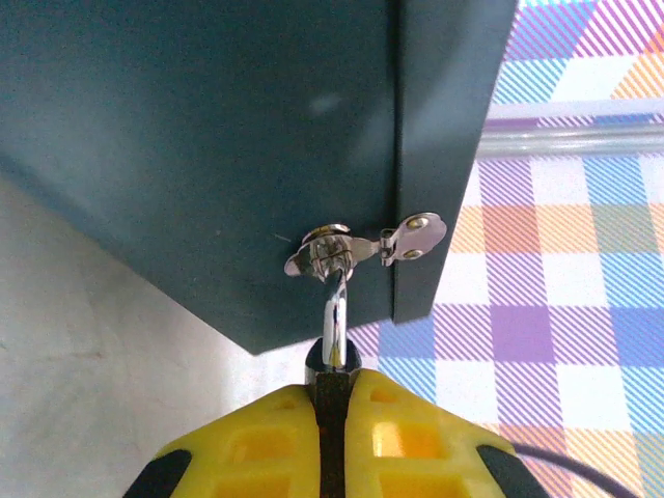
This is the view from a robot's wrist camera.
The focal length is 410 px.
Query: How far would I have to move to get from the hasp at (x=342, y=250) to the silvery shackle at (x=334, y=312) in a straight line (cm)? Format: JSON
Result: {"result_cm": 1.6}
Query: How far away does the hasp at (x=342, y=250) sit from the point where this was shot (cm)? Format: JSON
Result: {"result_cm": 9.7}
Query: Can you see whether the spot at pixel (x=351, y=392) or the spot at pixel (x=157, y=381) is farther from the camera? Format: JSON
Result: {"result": "spot at pixel (x=157, y=381)"}
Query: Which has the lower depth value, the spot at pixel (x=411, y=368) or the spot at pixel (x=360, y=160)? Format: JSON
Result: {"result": "spot at pixel (x=360, y=160)"}
